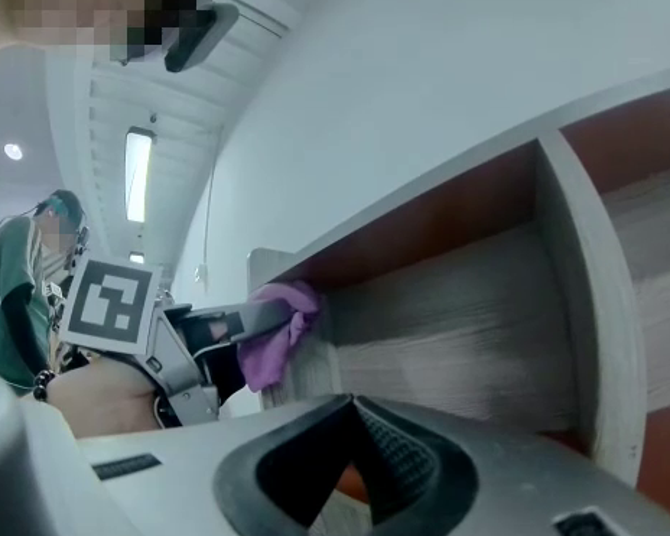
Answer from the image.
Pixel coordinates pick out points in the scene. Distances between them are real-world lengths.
How much is the distance from the point at [380, 344] to the point at [277, 285]?
Answer:
15.4 cm.
Say how far the point at [305, 366] is from the point at [384, 322].
Answer:
12.7 cm.
Please report the distance between the lens and the point at [384, 322].
Answer:
27.5 cm.
